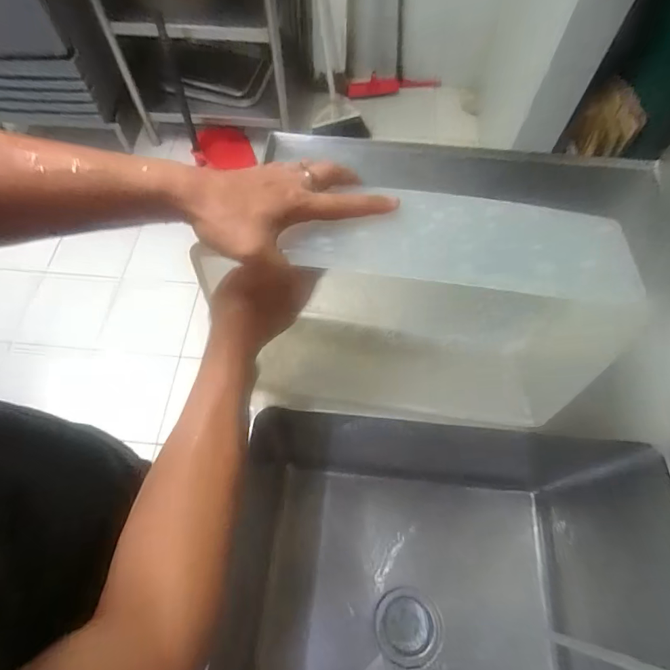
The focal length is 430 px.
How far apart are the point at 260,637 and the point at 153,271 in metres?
1.448

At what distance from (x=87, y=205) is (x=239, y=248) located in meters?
0.113

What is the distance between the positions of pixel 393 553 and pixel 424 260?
0.651 m

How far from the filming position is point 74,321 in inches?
71.88

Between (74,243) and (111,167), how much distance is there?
5.506 feet

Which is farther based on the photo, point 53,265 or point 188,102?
point 188,102

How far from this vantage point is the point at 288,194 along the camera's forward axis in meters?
0.339

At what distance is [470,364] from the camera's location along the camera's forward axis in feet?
1.825

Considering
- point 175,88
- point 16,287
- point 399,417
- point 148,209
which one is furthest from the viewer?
point 175,88

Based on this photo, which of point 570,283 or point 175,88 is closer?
point 570,283

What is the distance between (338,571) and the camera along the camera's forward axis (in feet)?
2.618

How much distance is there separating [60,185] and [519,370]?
50.1 cm

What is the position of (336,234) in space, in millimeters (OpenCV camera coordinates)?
(1, -84, 361)

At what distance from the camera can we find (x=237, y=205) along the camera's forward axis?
1.057 ft

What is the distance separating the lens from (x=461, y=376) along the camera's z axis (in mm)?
548

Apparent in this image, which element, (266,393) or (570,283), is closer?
(570,283)

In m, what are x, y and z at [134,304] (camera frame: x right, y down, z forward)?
(-0.856, -0.129, 1.831)

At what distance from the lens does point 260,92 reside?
1933 mm

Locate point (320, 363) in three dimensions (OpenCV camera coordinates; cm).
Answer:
(-2.0, 3.9, 57.7)

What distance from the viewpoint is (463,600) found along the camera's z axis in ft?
2.548

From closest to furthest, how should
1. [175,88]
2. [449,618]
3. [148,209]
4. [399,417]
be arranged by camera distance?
[148,209] → [399,417] → [449,618] → [175,88]

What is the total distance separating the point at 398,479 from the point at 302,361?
1.347 feet

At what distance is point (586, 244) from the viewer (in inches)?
14.00
